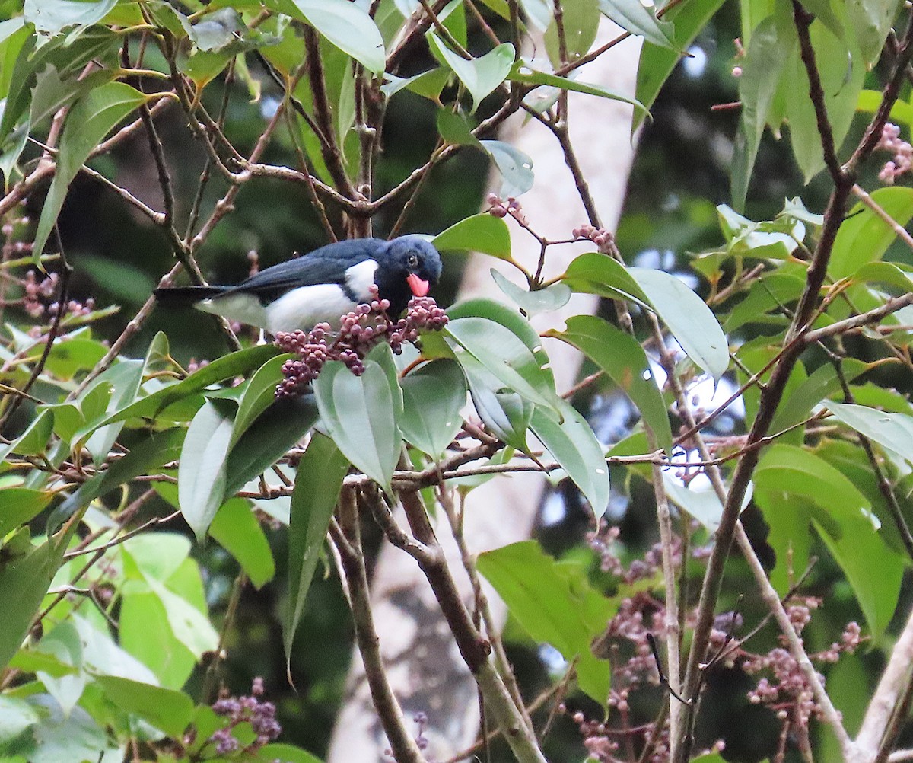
Question: For this image, determine the depth of the bird perched on branch.
Answer: About 0.953 m

Question: Measured from the camera, is point (362,416) farther than point (911,325)? (Y/N)
Answer: N

Question: Pick the farther one: point (348,435) or point (567,212).
Answer: Point (567,212)

Question: Report the point-to-point distance between the bird perched on branch seen at (319,284) and point (362,416).
Answer: About 0.407 m

